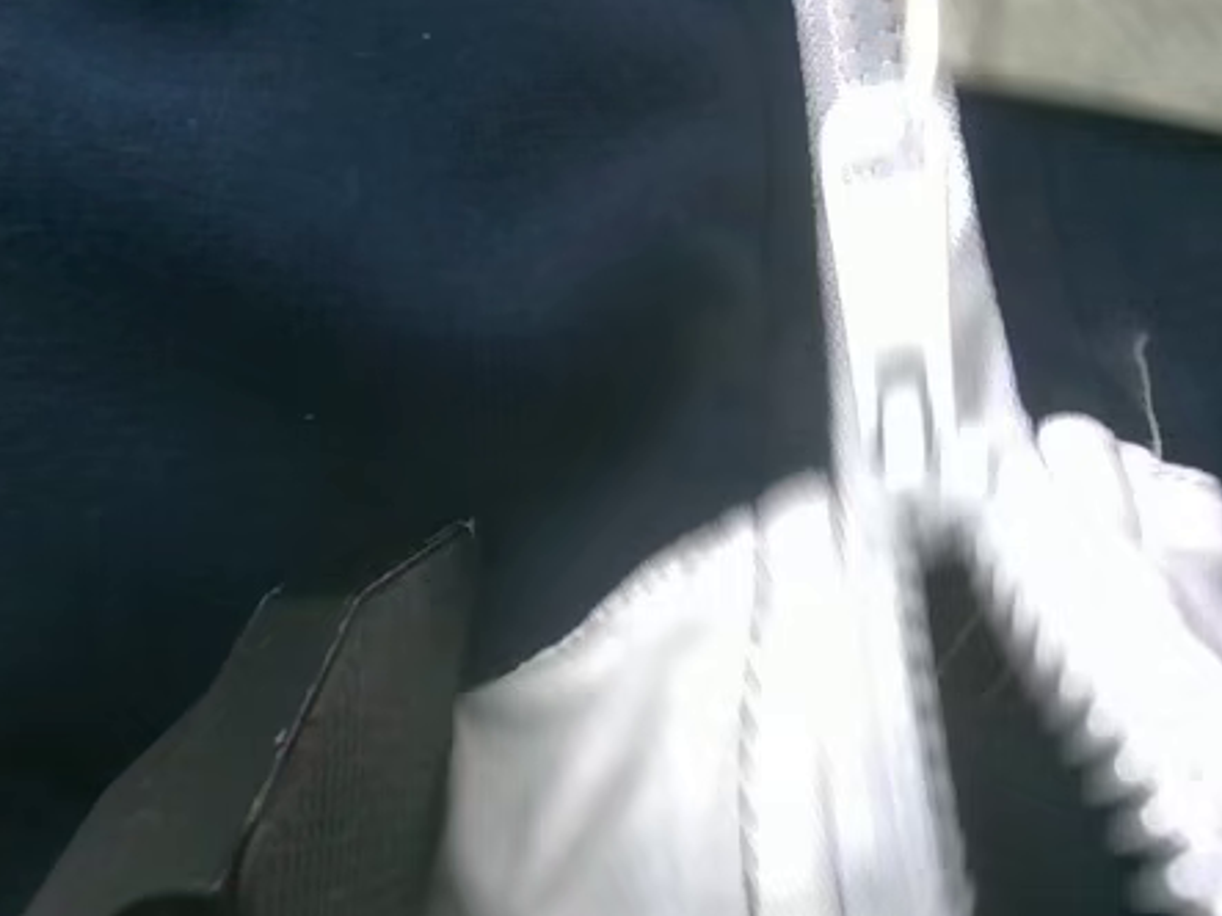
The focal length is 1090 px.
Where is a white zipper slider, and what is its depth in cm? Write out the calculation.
Location: (886, 183)
Endpoints: (878, 87), (905, 494)
Apparent size = √((905 - 878)² + (494 - 87)²) = 408 px
Actual size ≈ 3.6 cm
Depth = focal length × actual size / apparent size = 1090 × 3.6 / 408 = 9.6 cm
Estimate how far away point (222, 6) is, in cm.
8.6
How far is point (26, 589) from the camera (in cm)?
7.8
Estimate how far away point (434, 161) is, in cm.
8.8
